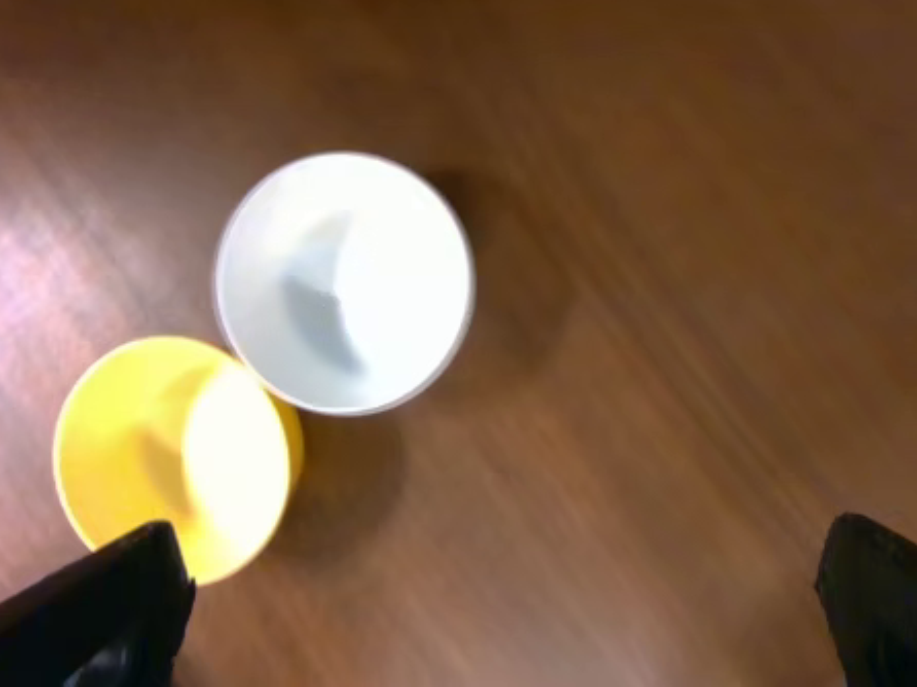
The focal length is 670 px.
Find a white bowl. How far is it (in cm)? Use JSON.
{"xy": [342, 274], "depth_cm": 35.1}
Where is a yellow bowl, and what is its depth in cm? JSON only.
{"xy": [177, 447], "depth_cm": 36.4}
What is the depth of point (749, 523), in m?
0.34
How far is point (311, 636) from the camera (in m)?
0.36
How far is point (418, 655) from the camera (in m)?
0.35
